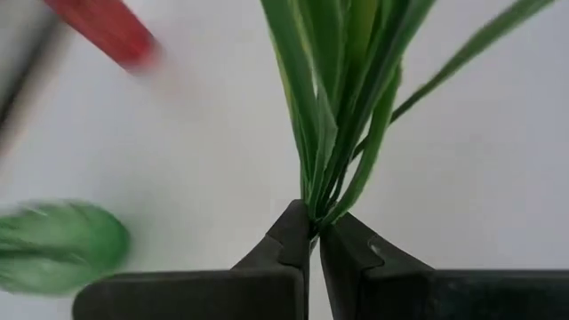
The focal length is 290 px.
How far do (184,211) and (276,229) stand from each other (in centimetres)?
21.2

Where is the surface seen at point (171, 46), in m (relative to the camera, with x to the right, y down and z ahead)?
(-0.131, -0.131, 0.322)

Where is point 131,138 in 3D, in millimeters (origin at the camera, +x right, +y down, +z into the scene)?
(-164, -26, 300)

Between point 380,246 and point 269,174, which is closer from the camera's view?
point 380,246

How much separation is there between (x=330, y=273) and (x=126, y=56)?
33.2 cm

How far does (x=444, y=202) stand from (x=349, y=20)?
0.204 metres

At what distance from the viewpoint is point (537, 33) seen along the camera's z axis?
25.3cm

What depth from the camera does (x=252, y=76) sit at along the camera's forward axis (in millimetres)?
293

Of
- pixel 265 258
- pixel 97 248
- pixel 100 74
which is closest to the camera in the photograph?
pixel 265 258

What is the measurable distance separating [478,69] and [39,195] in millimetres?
450

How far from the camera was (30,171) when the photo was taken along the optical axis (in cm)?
31.1

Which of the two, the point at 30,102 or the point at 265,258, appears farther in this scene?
the point at 30,102

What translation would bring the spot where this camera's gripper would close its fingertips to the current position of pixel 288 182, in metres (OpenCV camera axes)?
(-0.009, -0.001, 0.147)

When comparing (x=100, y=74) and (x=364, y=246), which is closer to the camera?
(x=364, y=246)

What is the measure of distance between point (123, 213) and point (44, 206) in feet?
0.238

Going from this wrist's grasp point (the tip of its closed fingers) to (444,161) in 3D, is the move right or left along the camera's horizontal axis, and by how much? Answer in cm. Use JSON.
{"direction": "right", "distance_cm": 12.1}

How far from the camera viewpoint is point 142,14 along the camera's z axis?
0.343 meters

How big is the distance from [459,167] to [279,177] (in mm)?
150

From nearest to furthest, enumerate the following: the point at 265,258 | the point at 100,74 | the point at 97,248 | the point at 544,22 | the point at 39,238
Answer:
1. the point at 265,258
2. the point at 39,238
3. the point at 97,248
4. the point at 544,22
5. the point at 100,74

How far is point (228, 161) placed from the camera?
273mm

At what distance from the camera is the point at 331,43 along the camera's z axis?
2.88 inches

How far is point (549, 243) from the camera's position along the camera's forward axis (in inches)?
8.28

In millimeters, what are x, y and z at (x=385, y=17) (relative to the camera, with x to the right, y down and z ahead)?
(24, -36, 71)

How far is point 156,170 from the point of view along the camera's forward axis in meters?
0.284

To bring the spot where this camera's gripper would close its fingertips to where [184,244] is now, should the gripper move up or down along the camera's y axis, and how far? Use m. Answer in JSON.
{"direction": "down", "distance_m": 0.055}

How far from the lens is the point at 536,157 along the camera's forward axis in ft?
0.745

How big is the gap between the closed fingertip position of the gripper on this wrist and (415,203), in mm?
156
